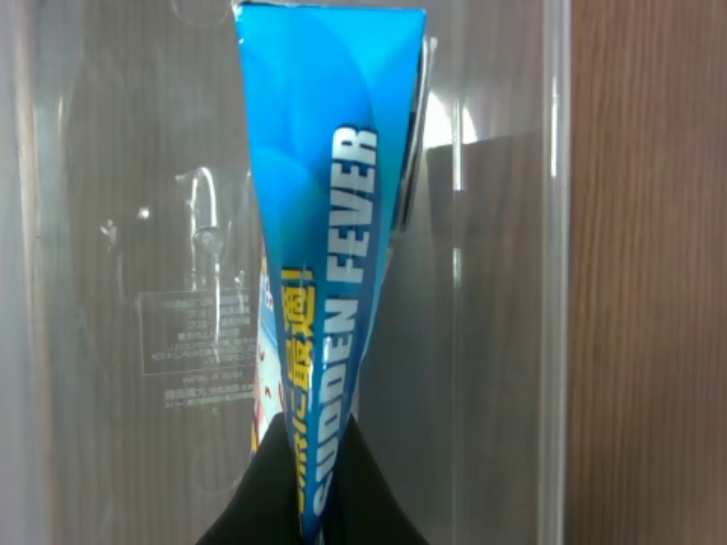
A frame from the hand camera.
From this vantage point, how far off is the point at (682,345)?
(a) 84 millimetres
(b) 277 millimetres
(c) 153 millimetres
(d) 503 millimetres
b
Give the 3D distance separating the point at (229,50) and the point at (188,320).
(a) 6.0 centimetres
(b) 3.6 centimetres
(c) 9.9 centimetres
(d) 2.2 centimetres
c
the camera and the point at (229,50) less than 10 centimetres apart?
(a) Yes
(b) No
b
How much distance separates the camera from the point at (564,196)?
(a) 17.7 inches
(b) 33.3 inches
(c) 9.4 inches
c
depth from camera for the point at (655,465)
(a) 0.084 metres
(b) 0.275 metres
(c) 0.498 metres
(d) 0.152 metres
b
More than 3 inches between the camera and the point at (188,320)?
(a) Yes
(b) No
a
